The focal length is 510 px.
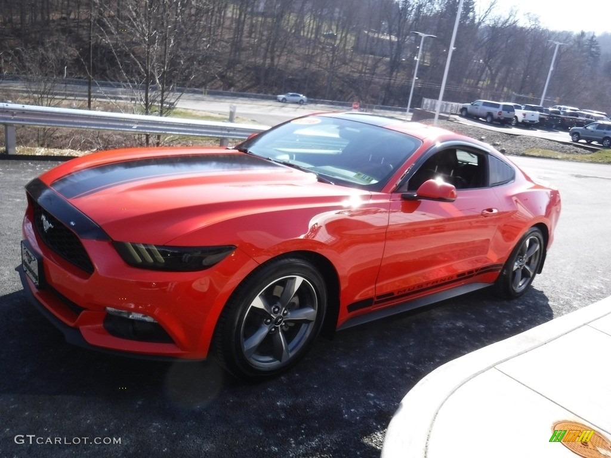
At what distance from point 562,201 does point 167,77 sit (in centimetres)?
1117

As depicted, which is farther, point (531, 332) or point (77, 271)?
point (531, 332)

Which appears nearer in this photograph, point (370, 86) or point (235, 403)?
point (235, 403)

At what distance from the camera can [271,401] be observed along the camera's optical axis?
9.43 feet

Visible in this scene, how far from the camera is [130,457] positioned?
2.29 m

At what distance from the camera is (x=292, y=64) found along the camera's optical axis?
228ft

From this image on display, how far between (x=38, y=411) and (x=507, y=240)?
3.88 m

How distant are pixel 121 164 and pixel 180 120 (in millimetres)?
6583

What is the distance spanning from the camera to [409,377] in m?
3.38

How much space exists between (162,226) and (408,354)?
207 cm

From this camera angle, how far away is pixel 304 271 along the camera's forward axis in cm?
297

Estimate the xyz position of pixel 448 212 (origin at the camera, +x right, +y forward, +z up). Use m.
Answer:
(1.09, 3.89, 0.13)

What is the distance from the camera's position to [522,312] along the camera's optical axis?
188 inches

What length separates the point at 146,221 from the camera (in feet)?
8.38

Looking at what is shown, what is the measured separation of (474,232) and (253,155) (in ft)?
6.31

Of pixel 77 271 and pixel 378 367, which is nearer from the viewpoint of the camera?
pixel 77 271

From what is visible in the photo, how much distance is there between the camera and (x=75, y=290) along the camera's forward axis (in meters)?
2.59

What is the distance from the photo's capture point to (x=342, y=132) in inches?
169

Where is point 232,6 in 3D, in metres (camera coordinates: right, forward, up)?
(-9.36, 65.25, 28.55)

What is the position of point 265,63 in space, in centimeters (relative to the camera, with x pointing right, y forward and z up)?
(-521, 6588, 2141)

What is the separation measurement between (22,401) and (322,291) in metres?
1.70

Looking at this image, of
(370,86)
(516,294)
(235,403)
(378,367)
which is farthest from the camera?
(370,86)

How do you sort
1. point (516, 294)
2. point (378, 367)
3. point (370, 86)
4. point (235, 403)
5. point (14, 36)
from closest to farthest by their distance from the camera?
1. point (235, 403)
2. point (378, 367)
3. point (516, 294)
4. point (14, 36)
5. point (370, 86)
